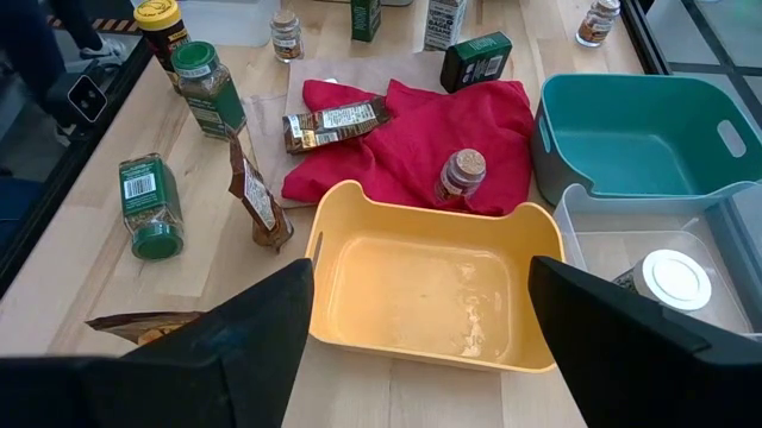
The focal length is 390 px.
I need to know which of the brown packet located at (337, 125) and the cork-lidded jar located at (460, 176) is closer to the gripper fingertips.
The cork-lidded jar
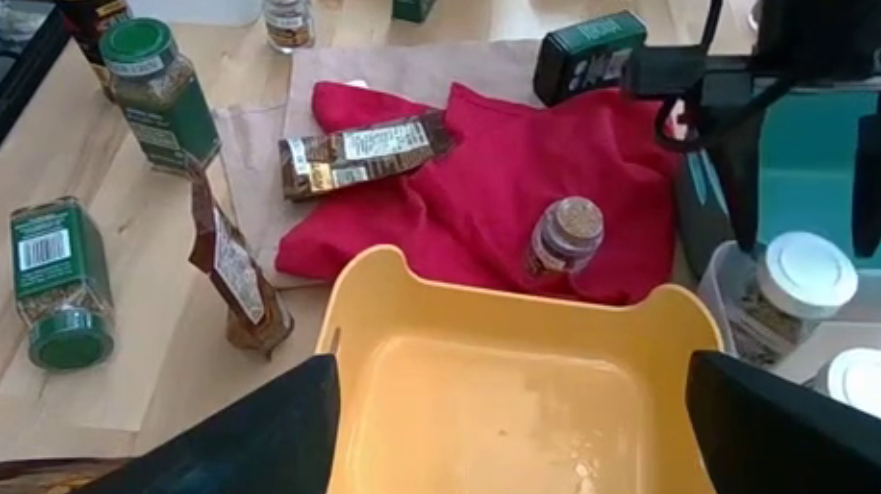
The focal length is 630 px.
I need to know which of the yellow bin located at (506, 418) and the red cloth located at (470, 168) is closer to the gripper fingertips.
The yellow bin
